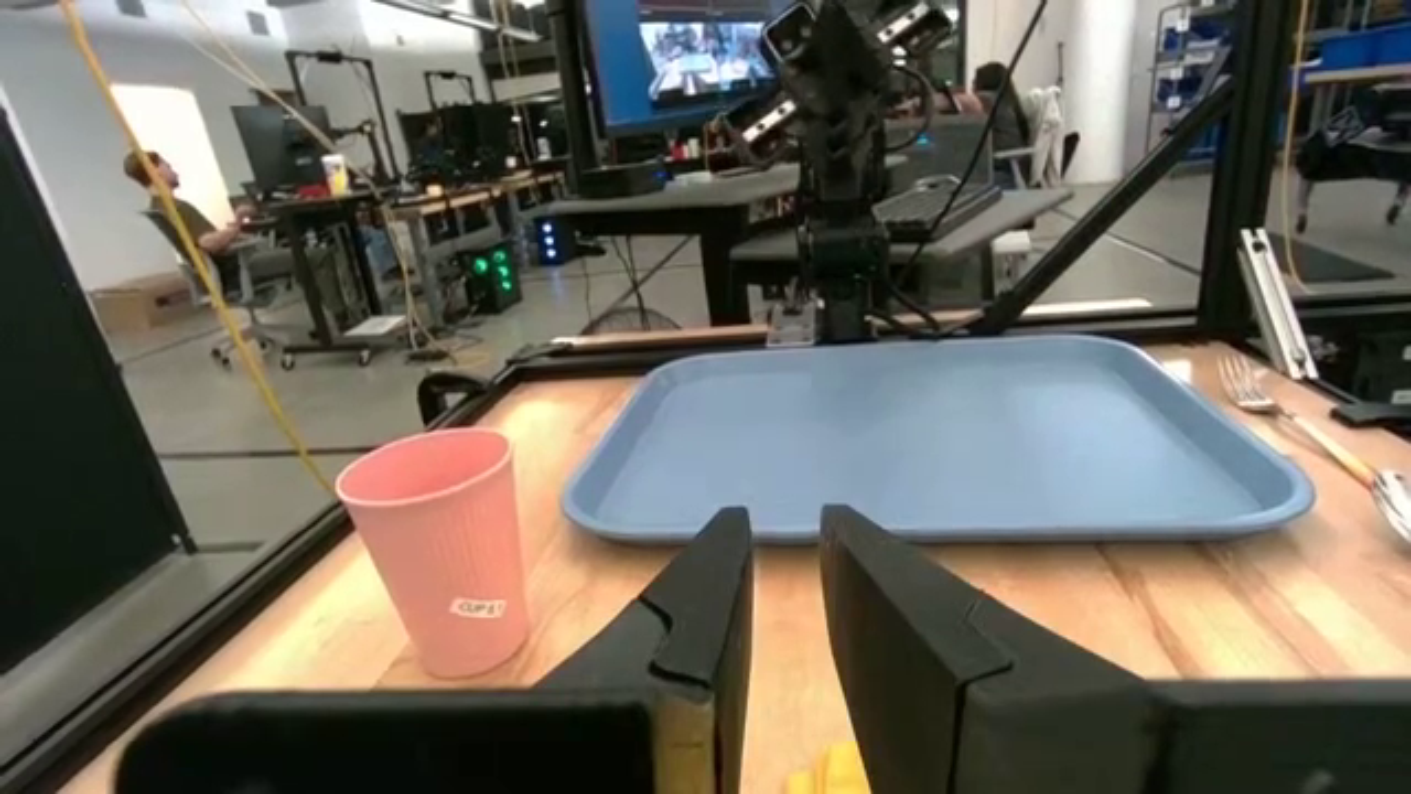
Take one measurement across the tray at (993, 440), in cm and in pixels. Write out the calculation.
Physical size ≈ 45.2 cm
Edges: (600, 443), (1252, 436)
Size in the image = √((1252 - 600)² + (443 - 436)²) = 652 px
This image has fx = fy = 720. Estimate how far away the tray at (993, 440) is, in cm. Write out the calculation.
Distance = focal length · physical size / size in the image = 720 · 45.2 / 652 = 49.9 cm
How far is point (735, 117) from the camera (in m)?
0.56
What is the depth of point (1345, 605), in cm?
33.9
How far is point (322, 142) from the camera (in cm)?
414.4
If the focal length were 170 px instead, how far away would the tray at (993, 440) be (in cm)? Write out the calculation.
Distance = focal length · physical size / size in the image = 170 · 45.2 / 652 = 11.8 cm
